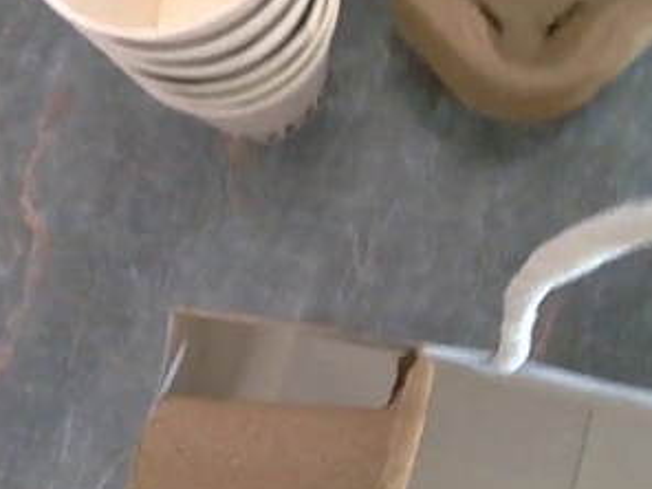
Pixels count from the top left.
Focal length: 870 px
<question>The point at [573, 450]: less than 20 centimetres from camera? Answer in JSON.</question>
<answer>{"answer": false}</answer>
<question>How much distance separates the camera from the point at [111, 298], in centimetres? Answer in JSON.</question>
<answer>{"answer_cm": 43.2}</answer>
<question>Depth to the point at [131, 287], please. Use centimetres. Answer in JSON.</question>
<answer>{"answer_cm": 43.2}</answer>
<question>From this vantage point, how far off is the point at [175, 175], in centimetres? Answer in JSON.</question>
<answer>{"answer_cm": 43.6}</answer>
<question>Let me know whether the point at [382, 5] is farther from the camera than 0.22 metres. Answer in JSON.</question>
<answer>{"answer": true}</answer>
